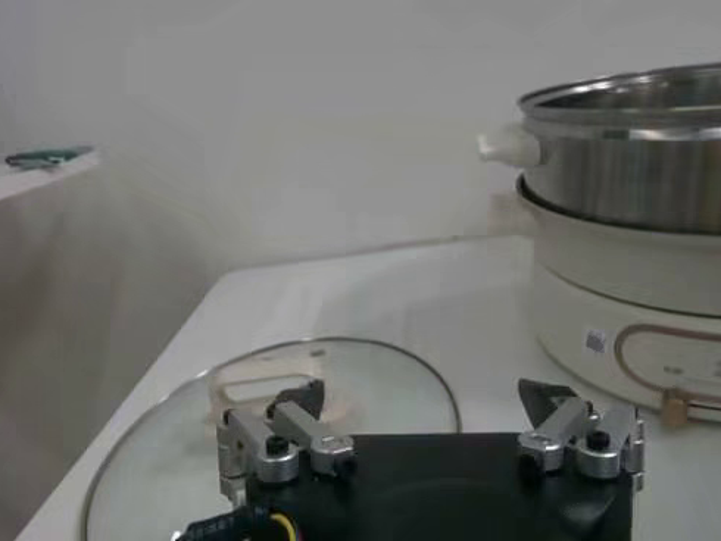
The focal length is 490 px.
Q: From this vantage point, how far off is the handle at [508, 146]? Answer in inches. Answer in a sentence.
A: The estimated depth of the handle at [508, 146] from the camera is 14 inches.
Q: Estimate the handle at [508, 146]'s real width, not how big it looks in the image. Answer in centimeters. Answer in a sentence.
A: Edge to edge, the handle at [508, 146] spans 5 centimeters.
